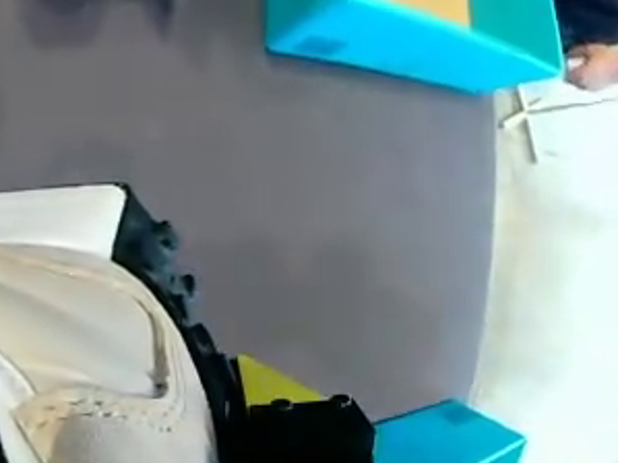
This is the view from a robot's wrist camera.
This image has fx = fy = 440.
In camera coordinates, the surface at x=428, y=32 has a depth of 12.5 inches.
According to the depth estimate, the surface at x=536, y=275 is 77.1 inches from the camera.
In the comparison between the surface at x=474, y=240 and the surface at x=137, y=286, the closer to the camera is the surface at x=137, y=286.
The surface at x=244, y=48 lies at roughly 14.9 inches from the camera.
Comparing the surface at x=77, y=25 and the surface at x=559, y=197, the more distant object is the surface at x=559, y=197.
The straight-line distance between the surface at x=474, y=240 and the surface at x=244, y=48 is 14.4 inches.
